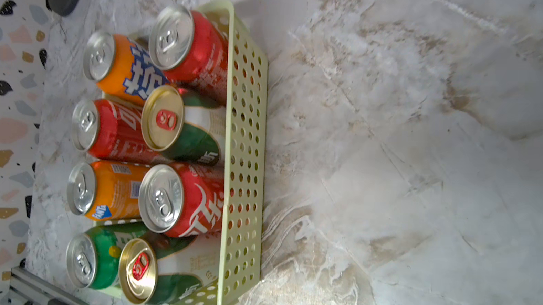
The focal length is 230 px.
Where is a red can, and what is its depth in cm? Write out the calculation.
Position in the image: (188, 47)
Edge pixels: (151, 31), (226, 66)
Apparent size = sqrt((226 - 151)^2 + (66 - 31)^2) = 83 px
True size: about 7.4 cm
Distance from the camera = focal length * true size / apparent size = 230 * 7.4 / 83 = 20.5 cm
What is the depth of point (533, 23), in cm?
19.5
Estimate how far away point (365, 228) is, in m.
0.241
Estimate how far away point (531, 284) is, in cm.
18.8
